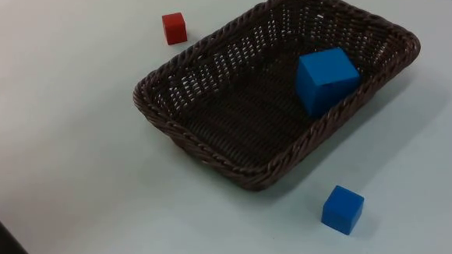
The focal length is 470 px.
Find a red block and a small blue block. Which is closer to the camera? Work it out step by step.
Red block: pixel (174, 29), depth: about 66.3 cm
Small blue block: pixel (343, 206), depth: about 44.3 cm
Compare the depths: 44.3 < 66.3
Closer to the camera: small blue block
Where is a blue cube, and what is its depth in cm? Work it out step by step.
Position in the image: (327, 78)
Edge pixels: (297, 95), (349, 59)
Size in pixels = sqrt((349 - 297)^2 + (95 - 59)^2) = 63 px
Physical size: about 7.1 cm
Distance from the camera = focal length * physical size / size in pixels = 470 * 7.1 / 63 = 53.0 cm
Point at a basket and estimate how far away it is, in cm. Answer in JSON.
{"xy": [223, 99], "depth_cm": 57.7}
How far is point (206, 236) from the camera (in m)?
0.46
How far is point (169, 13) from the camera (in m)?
0.73
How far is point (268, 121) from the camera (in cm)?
54.9
